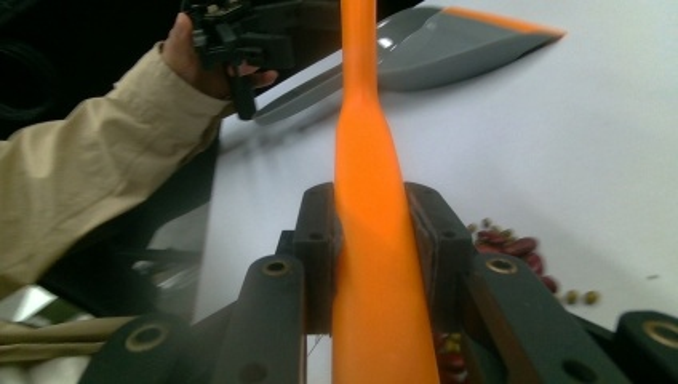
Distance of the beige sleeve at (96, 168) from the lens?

35.2 cm

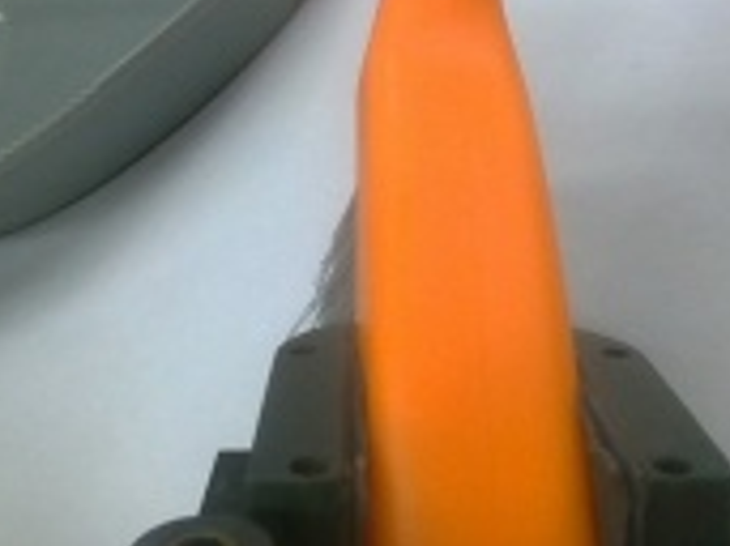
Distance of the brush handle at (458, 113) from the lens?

9.9 cm

